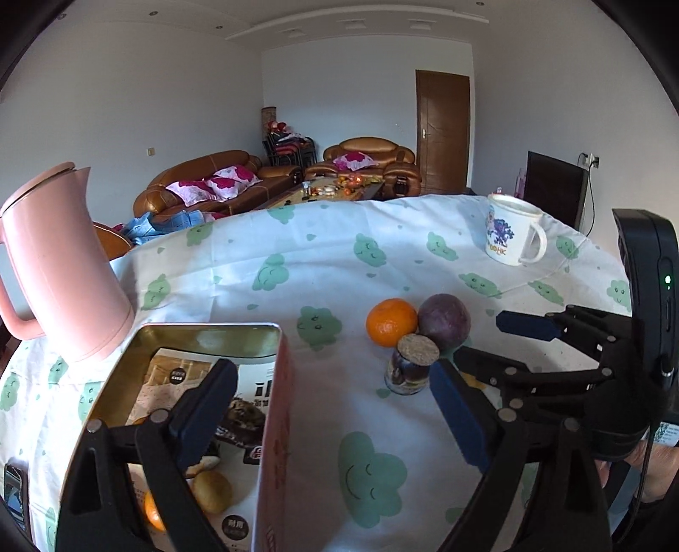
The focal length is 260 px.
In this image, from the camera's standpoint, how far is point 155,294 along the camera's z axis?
31.2 cm

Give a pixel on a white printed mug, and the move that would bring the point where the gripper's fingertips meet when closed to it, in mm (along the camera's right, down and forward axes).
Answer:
(509,233), offset (270, -122, 190)

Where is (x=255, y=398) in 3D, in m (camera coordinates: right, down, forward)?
(-0.061, 0.086, 0.188)

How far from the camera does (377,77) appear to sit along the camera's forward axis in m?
3.017

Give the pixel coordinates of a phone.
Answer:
(13, 497)

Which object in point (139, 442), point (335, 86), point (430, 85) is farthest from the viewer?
point (335, 86)

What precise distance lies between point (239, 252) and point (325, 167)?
10.594 ft

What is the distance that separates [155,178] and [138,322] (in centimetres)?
268.4

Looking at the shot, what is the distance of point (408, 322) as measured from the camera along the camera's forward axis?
8.40 inches

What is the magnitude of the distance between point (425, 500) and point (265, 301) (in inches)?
10.17

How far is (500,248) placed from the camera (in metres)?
0.345

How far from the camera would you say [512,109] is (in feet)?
5.959

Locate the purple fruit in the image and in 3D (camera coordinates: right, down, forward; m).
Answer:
(444, 319), at (0.093, 0.024, 0.200)

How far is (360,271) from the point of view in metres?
0.338

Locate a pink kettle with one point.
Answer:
(55, 271)

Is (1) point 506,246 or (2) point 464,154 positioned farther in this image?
(2) point 464,154

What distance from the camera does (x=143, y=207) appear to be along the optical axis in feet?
6.081

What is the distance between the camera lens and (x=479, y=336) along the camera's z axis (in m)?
0.231

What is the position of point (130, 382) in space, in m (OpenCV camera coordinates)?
(-0.183, 0.083, 0.171)

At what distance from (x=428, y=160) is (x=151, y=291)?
4.332 m

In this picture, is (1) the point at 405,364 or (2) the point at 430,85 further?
(2) the point at 430,85
